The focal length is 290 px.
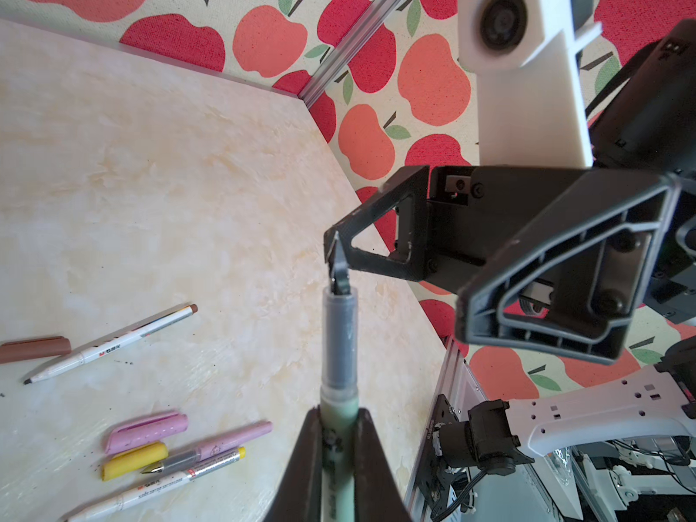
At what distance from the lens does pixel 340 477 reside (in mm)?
84

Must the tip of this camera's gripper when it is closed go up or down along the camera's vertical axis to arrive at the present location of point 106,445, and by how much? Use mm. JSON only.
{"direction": "down", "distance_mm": 83}

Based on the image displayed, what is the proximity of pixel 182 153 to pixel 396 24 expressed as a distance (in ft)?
1.904

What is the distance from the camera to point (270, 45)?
59.0cm

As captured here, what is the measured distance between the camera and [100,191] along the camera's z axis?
28.9 cm

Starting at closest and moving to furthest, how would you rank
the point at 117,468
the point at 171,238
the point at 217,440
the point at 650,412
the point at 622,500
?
the point at 117,468
the point at 217,440
the point at 171,238
the point at 650,412
the point at 622,500

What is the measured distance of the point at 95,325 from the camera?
0.796 feet

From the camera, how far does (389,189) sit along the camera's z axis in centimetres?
15.3

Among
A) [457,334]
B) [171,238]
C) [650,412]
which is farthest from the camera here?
[650,412]

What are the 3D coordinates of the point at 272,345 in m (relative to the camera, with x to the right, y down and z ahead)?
(-0.097, 0.100, 0.369)

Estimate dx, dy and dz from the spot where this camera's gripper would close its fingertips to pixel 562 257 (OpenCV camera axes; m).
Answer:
(0.074, -0.050, 0.002)

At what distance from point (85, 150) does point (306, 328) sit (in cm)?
32.1

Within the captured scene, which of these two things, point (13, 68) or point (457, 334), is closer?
point (457, 334)

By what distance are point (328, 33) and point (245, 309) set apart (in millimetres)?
632

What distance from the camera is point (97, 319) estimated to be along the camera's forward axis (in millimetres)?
245

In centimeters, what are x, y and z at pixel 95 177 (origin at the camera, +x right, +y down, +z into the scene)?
(-26.3, -8.1, 29.1)

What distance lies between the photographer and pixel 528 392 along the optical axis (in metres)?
0.768

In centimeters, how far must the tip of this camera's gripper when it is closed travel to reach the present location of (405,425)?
46.9

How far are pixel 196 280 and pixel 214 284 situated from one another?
21 mm

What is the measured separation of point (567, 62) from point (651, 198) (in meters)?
0.056

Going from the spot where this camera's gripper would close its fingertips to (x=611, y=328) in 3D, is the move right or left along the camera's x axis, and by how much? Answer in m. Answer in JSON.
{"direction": "right", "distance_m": 0.102}

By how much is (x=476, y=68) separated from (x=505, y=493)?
0.813 meters

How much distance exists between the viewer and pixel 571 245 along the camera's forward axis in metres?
0.098

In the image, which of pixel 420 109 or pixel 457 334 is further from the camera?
pixel 420 109

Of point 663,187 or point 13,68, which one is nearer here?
point 663,187

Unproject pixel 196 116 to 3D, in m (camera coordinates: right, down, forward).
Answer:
(-0.233, -0.207, 0.436)

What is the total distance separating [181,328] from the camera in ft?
0.965
